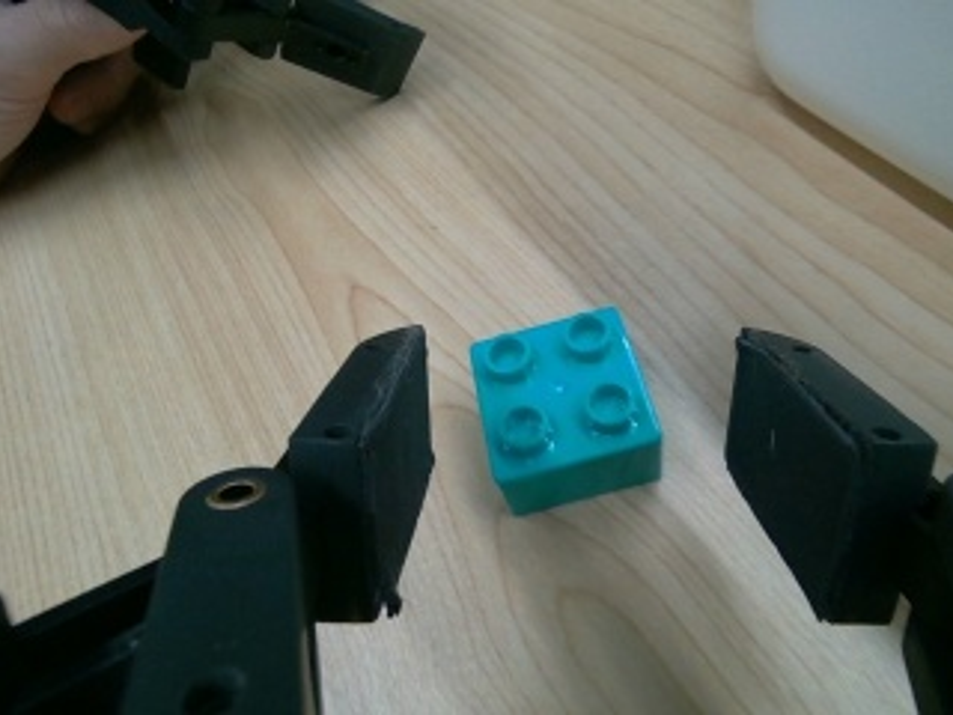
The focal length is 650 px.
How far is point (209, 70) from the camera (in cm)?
25.0
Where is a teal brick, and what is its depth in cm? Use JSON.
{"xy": [570, 406], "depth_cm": 12.2}
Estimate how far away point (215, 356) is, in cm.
16.9
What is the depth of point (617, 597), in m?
0.12
